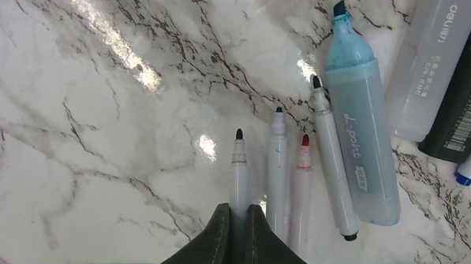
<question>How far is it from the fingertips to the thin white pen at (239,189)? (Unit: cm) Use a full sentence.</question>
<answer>The gap between the jaw tips and the thin white pen at (239,189) is about 2.0 cm.</answer>
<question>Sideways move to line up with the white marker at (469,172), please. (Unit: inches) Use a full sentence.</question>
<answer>The lateral move that lines the hand up with the white marker at (469,172) is 4.4 in to the right.</answer>
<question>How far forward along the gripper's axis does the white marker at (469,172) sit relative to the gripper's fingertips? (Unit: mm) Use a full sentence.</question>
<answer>Along the tool axis, the white marker at (469,172) sits beyond the tool tip by 14 mm.</answer>
